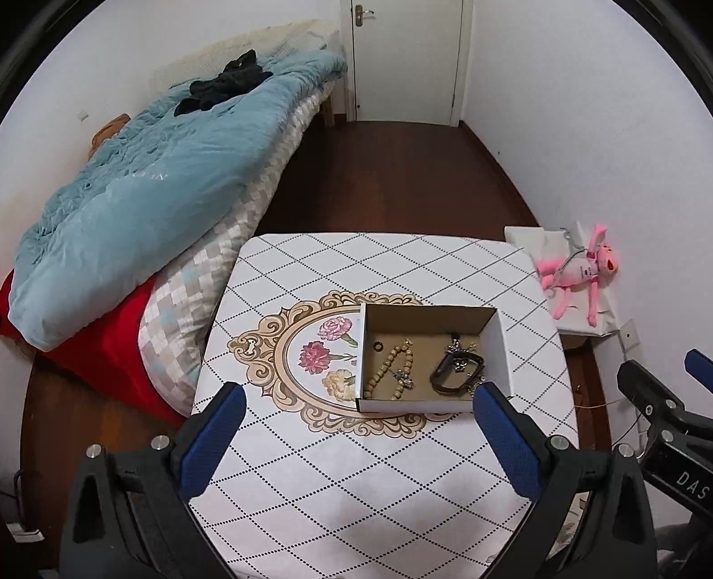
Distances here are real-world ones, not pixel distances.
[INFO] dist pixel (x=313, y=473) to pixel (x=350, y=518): 73 millimeters
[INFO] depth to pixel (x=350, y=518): 240 millimeters
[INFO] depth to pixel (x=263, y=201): 639 millimeters
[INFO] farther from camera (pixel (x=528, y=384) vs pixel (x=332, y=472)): pixel (x=528, y=384)
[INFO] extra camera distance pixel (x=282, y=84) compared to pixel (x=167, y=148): 240 millimeters
